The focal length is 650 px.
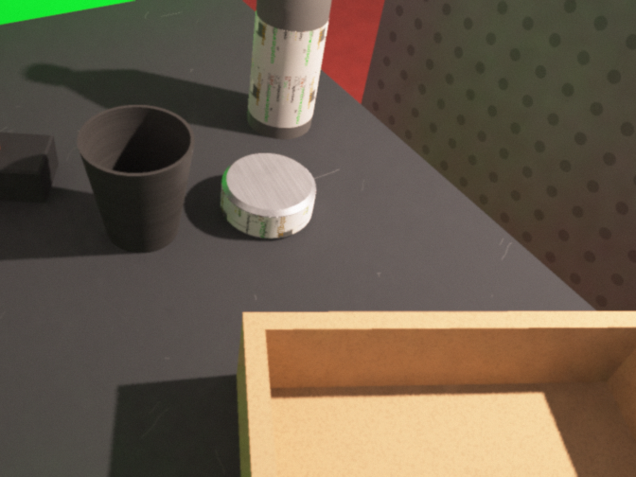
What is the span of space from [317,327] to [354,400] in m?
0.08

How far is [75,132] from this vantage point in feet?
2.09

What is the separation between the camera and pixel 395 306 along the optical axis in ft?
1.78

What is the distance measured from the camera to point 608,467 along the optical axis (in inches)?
18.31

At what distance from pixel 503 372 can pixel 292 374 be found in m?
0.16

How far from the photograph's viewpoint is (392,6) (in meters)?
1.14

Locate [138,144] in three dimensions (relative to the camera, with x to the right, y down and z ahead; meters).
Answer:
(-0.153, -0.080, 0.541)

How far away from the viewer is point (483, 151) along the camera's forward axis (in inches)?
42.51

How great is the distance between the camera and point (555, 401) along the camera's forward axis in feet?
1.63

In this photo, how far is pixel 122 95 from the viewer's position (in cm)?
69.3

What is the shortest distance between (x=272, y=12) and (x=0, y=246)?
0.31 metres

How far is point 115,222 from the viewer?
51.1 cm

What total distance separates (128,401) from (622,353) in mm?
359

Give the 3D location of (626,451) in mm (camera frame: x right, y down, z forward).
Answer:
(219, 152, 476)

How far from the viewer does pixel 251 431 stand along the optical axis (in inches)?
14.32

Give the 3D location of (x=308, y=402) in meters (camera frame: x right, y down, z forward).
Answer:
(-0.007, 0.118, 0.463)

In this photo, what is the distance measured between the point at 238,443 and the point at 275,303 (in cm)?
12.5
